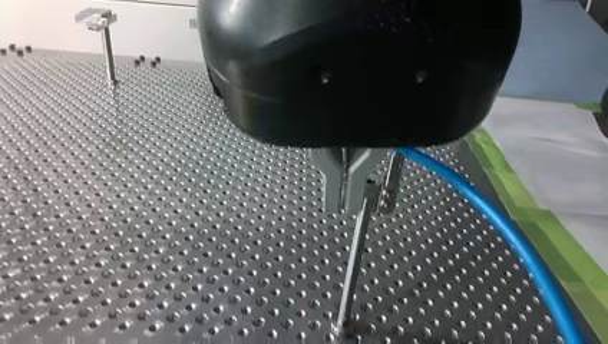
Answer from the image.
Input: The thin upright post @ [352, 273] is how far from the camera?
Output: 284 millimeters, roughly.
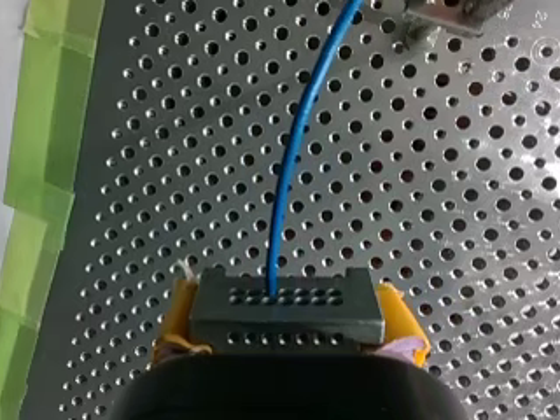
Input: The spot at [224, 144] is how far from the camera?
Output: 346 millimeters, roughly.
